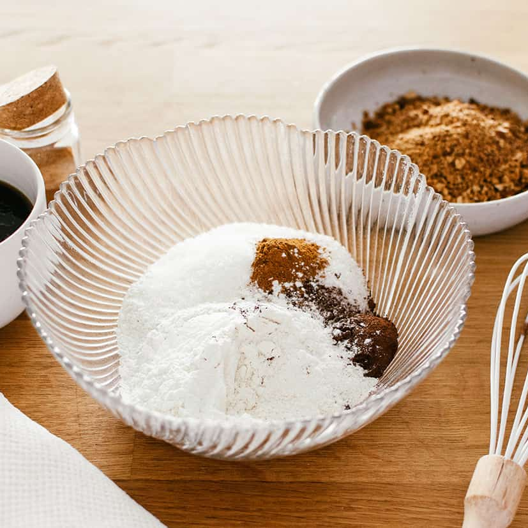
1. Looking at this photo, what's the depth of the cork stopper? Use cm. Number only.
68.0
2. I'm curious how wide the ribbed glass bowl @ (x=258, y=191) is. Use cm. Number only.
24.2
3. how wide would u say the glass bowl rim is
Use cm. Number only.
19.3
